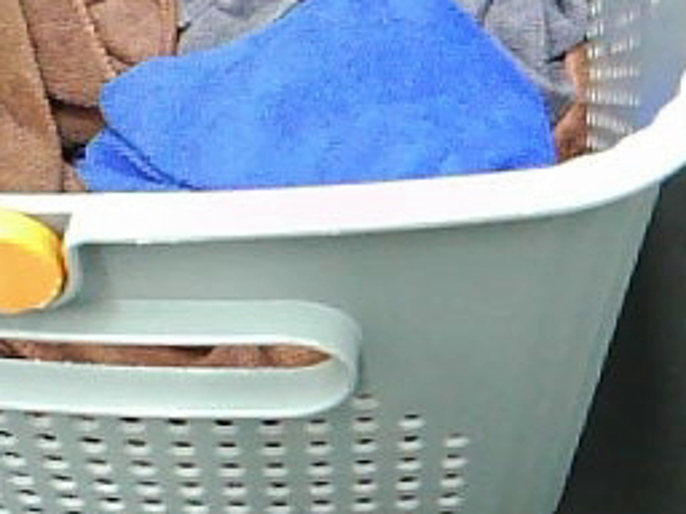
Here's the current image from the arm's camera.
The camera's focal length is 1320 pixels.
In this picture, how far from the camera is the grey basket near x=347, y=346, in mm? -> Roughly 255 mm.
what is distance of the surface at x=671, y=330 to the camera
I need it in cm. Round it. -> Roughly 44 cm.
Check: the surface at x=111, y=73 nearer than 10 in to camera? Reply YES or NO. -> NO
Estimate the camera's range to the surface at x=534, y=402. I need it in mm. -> 292 mm, roughly.
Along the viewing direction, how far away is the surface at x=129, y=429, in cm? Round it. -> About 29 cm.
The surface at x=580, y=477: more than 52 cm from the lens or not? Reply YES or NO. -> NO
